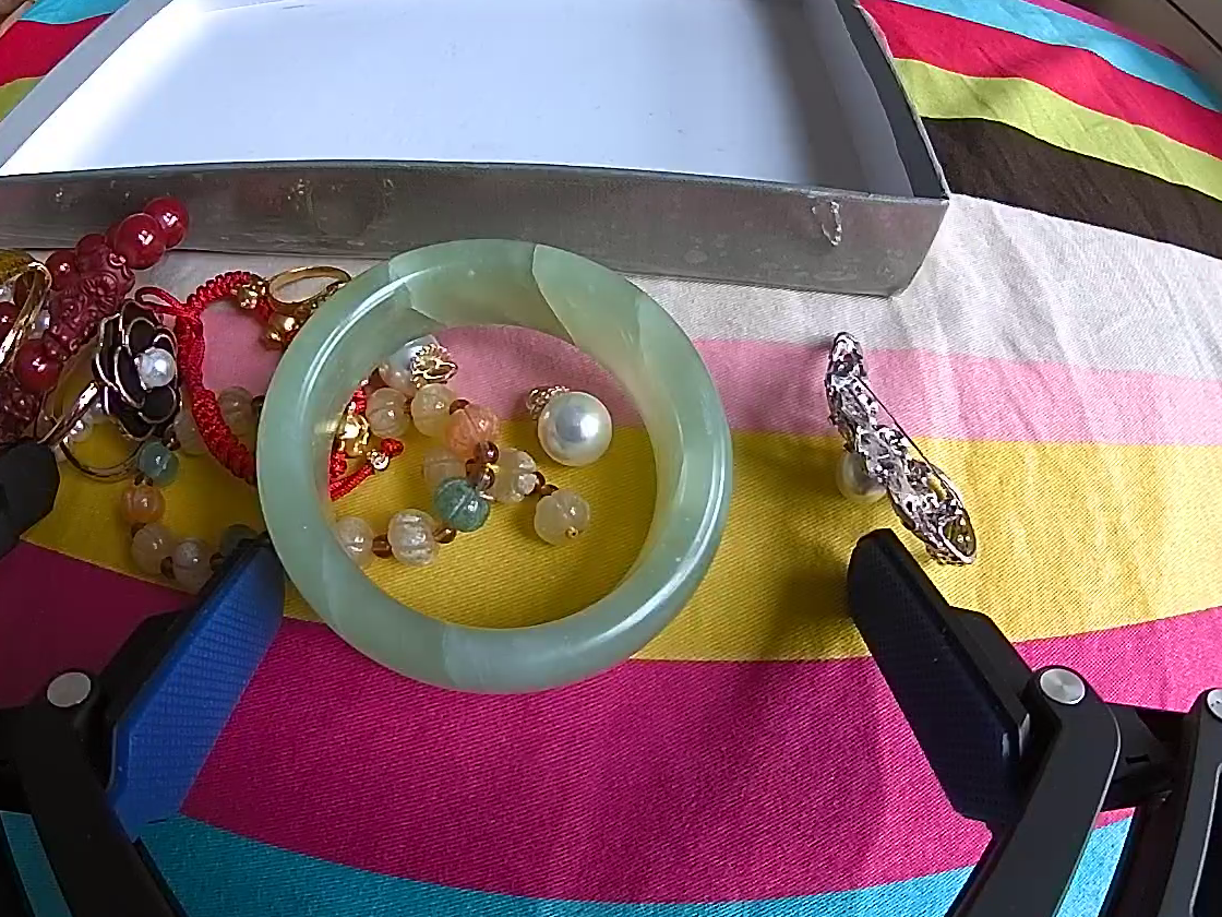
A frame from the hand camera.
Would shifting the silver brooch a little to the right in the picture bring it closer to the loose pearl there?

no

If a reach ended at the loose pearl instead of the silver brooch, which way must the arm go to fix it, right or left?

right

